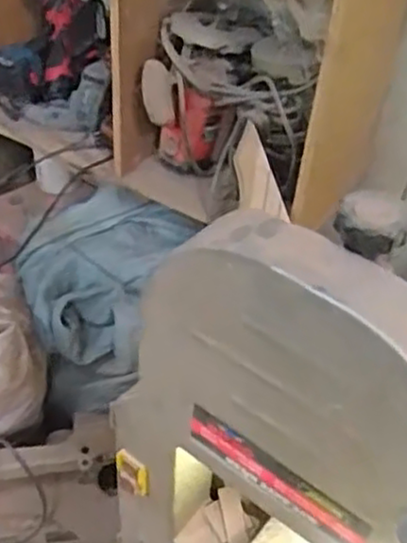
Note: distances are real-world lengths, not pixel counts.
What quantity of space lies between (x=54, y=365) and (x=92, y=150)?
1.435 feet

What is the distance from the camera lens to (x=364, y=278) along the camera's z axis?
0.428 m

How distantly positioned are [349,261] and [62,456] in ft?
3.218

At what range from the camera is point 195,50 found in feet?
3.892

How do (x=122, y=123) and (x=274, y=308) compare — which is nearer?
(x=274, y=308)

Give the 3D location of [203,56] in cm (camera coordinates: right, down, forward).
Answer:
(0.0, -35.9, 120.1)

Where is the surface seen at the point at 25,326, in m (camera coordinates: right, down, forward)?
(-0.357, 0.109, 1.441)

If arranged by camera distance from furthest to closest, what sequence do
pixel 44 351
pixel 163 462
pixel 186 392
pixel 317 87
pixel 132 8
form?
pixel 44 351 → pixel 132 8 → pixel 317 87 → pixel 163 462 → pixel 186 392

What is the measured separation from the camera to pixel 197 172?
1.301 meters

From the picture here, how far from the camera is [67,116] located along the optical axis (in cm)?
140.2

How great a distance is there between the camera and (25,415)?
1500 mm

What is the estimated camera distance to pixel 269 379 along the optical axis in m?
0.483

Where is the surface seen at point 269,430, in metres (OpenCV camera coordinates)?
(0.047, 0.112, 0.511)

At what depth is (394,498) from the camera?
0.449 m

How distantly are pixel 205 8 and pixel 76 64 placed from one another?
0.938 ft

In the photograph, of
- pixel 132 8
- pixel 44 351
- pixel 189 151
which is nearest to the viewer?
pixel 132 8

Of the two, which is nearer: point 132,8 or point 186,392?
point 186,392

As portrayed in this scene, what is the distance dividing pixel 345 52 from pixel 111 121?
1.594ft

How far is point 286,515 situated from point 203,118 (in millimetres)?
828

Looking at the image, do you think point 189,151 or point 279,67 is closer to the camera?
point 279,67

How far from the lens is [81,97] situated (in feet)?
4.536

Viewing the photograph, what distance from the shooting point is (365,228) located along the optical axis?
41.9 cm

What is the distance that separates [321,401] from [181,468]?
225 millimetres
